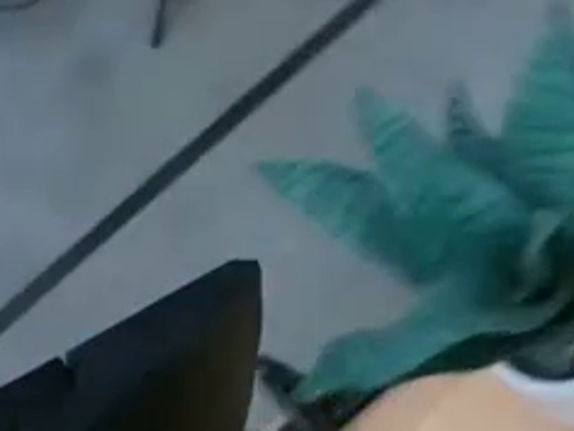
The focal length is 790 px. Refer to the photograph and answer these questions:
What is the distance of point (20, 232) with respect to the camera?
2.240m

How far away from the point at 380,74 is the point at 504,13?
0.324 metres

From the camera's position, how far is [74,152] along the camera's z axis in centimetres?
229.8

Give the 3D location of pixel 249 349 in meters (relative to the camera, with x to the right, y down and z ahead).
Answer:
(-0.004, 0.017, 0.104)

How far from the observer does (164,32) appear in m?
2.354

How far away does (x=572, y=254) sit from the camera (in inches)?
14.05

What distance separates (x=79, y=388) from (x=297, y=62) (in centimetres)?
198.5

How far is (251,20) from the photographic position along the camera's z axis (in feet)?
7.152

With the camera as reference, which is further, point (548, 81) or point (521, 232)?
point (521, 232)

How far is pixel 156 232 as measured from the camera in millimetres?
1978

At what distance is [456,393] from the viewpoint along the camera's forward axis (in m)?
0.498

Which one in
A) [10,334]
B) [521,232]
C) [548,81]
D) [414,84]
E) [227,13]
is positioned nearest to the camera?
[548,81]

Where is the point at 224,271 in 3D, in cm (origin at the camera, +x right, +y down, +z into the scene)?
(-0.7, 0.7, 10.2)

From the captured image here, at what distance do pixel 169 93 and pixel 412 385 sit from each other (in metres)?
1.796

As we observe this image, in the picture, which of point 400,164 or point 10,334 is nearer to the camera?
point 400,164

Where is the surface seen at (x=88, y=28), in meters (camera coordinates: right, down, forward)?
(-0.625, -0.601, 2.564)

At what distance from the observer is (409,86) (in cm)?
179.7

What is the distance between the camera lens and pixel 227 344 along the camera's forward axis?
3.77 inches

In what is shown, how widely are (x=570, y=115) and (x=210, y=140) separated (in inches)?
68.88

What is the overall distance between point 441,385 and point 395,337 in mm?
214

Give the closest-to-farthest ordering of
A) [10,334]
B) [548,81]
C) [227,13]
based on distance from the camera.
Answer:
[548,81], [10,334], [227,13]

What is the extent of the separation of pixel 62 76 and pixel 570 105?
235.3 cm

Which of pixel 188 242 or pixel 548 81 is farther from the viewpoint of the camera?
pixel 188 242
